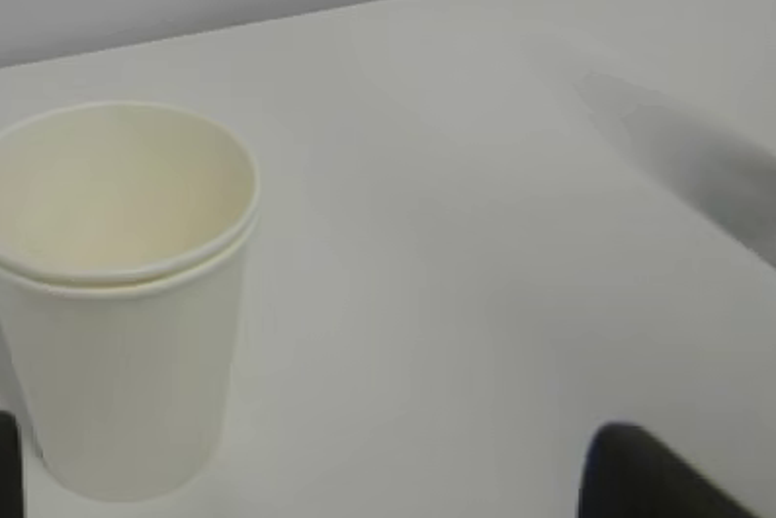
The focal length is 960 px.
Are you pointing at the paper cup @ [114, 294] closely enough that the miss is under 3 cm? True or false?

false

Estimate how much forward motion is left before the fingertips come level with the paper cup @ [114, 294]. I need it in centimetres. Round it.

8 cm from the fingertips.

